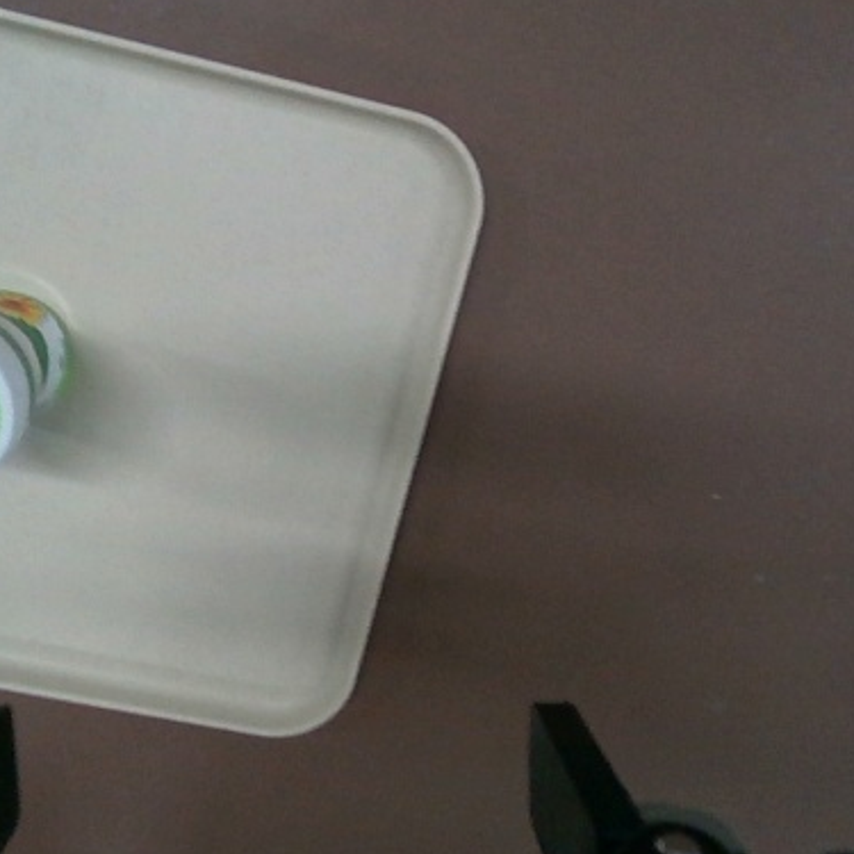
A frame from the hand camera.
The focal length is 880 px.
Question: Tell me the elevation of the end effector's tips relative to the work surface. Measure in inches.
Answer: 8.4 inches

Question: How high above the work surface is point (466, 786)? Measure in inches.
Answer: 0.0 inches

